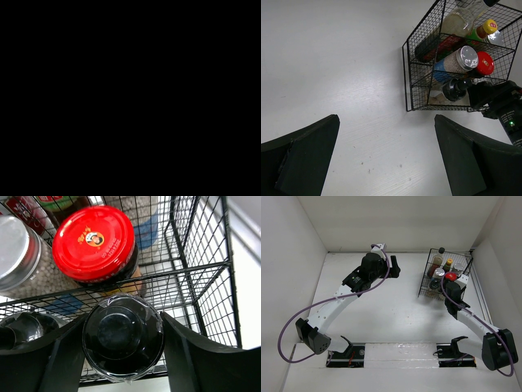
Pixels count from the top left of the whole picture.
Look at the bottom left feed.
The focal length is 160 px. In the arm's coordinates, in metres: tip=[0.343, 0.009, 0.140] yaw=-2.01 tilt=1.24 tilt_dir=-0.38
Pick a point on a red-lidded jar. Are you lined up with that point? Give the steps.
Red-lidded jar: at (94, 243)
Where the gripper would land if it went straight down: (125, 315)
Offset right in the image ≈ -0.012 m
Offset up in the image ≈ 0.042 m
Image right, in the arm's axes = (cos(yaw), sin(yaw)) = (cos(-2.01), sin(-2.01)) = (-0.425, -0.905)
Image up, in the arm's axes = (-sin(yaw), cos(yaw)) = (0.905, -0.425)
Move = offset right · image right + offset up · image up = -0.012 · (-0.425, -0.905) + 0.042 · (0.905, -0.425) = (0.043, -0.007) m
New position = tip + move = (0.343, 0.009) + (0.043, -0.007) = (0.386, 0.002) m
Distance to move = √(0.043² + (-0.007)²) = 0.044 m
Lined up (within 0.02 m)? 0.044 ≥ 0.02, so no
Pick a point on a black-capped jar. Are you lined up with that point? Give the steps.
Black-capped jar: at (122, 337)
Where the gripper would land if it went straight down: (125, 315)
Offset right in the image ≈ 0.007 m
Offset up in the image ≈ -0.023 m
Image right, in the arm's axes = (cos(yaw), sin(yaw)) = (cos(-2.01), sin(-2.01)) = (-0.425, -0.905)
Image up, in the arm's axes = (-sin(yaw), cos(yaw)) = (0.905, -0.425)
Move = offset right · image right + offset up · image up = 0.007 · (-0.425, -0.905) + (-0.023) · (0.905, -0.425) = (-0.024, 0.003) m
New position = tip + move = (0.343, 0.009) + (-0.024, 0.003) = (0.319, 0.012) m
Distance to move = √((-0.024)² + 0.003²) = 0.024 m
Lined up (within 0.02 m)? 0.024 ≥ 0.02, so no
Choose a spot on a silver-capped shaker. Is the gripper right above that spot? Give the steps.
Silver-capped shaker: at (16, 253)
Where the gripper would land if it went straight down: (125, 315)
Offset right in the image ≈ -0.060 m
Offset up in the image ≈ 0.029 m
Image right, in the arm's axes = (cos(yaw), sin(yaw)) = (cos(-2.01), sin(-2.01)) = (-0.425, -0.905)
Image up, in the arm's axes = (-sin(yaw), cos(yaw)) = (0.905, -0.425)
Move = offset right · image right + offset up · image up = -0.060 · (-0.425, -0.905) + 0.029 · (0.905, -0.425) = (0.052, 0.042) m
New position = tip + move = (0.343, 0.009) + (0.052, 0.042) = (0.395, 0.051) m
Distance to move = √(0.052² + 0.042²) = 0.067 m
Lined up (within 0.02 m)? 0.067 ≥ 0.02, so no
